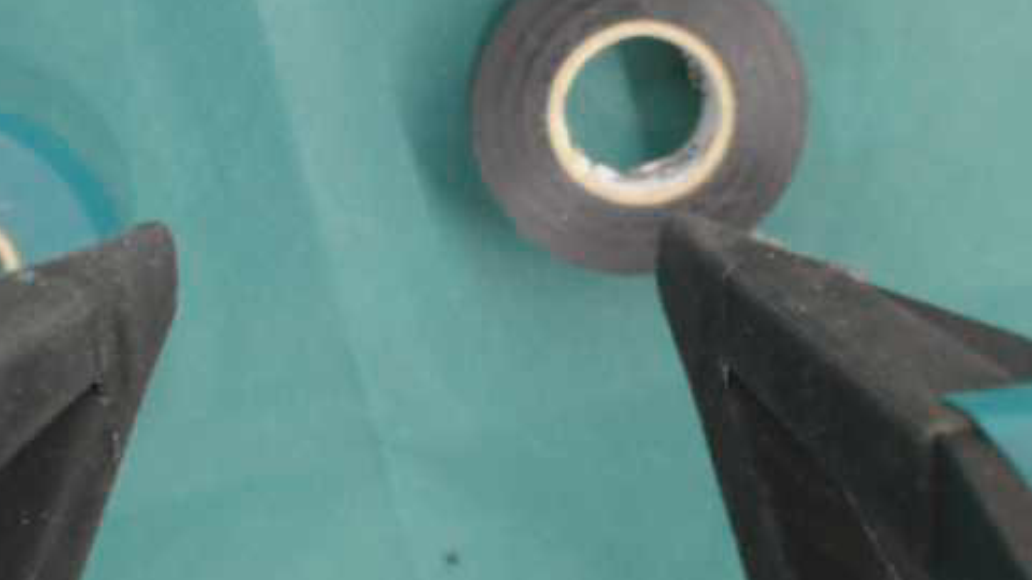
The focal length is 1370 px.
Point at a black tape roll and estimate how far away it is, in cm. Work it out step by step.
Pixel: (596, 215)
Endpoints: (483, 170), (790, 36)
Apparent size = √((790 - 483)² + (170 - 36)²) = 335 px
Physical size ≈ 6.6 cm
Distance = focal length × physical size / apparent size = 1370 × 6.6 / 335 = 27.0 cm
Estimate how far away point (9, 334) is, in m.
0.121
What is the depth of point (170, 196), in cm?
29.3
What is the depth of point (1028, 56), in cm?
28.8
